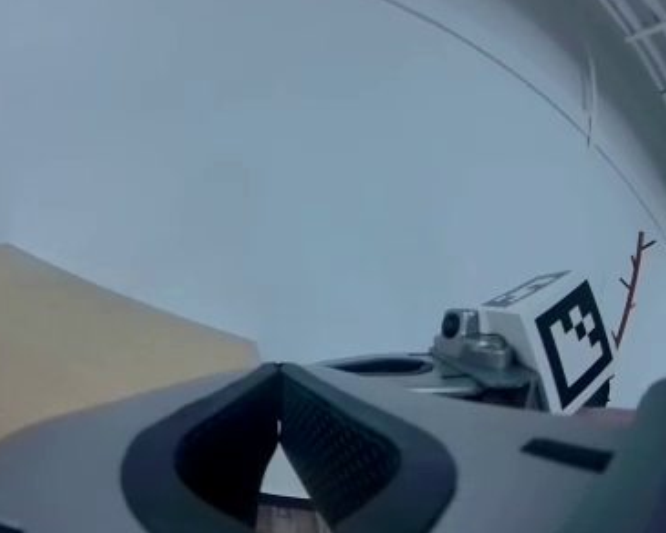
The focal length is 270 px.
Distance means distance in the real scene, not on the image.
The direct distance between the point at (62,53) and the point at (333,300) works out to 1304mm.
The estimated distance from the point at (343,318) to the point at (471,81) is 1011mm.
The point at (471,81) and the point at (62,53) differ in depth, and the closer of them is the point at (62,53).
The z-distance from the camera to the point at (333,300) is 904mm.
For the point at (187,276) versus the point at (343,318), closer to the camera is the point at (187,276).
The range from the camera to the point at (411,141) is 878mm.
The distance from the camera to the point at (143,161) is 666mm.
